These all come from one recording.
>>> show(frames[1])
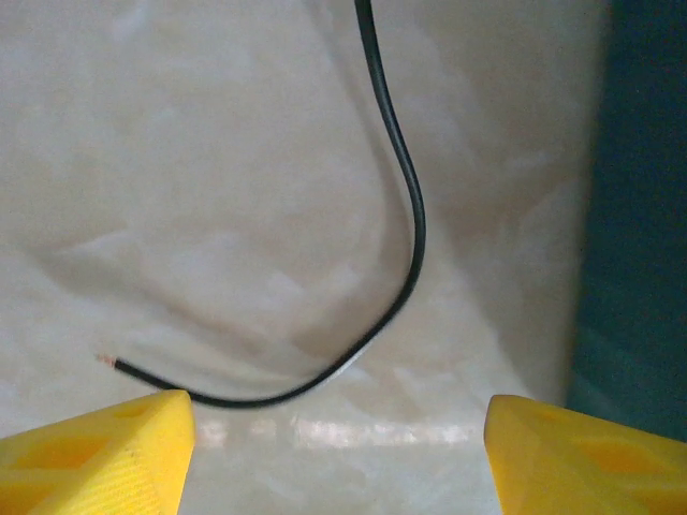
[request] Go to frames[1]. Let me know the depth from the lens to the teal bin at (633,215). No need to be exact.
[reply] 108 mm
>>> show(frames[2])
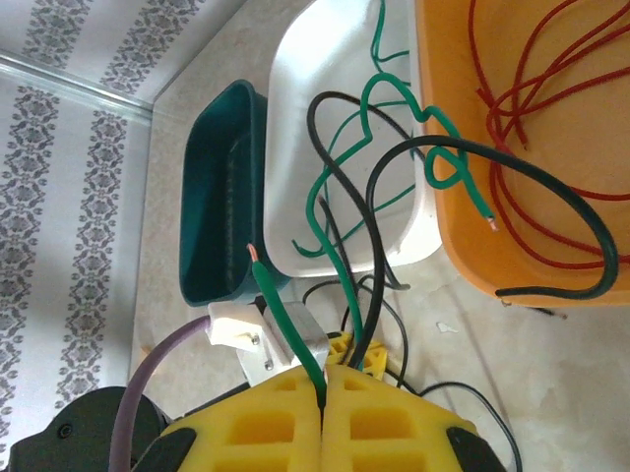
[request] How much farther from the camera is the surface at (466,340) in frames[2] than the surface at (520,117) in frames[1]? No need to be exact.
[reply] 138 mm
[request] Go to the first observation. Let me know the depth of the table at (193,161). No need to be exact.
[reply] 118 mm
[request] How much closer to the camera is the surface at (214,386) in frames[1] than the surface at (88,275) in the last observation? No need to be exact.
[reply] 646 mm
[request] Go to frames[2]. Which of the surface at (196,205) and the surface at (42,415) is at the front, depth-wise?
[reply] the surface at (196,205)
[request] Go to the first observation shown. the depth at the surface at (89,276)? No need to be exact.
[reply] 120 mm
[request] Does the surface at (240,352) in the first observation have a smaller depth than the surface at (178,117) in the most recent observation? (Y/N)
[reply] Y
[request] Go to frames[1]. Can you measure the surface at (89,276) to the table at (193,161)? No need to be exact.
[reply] 45 mm
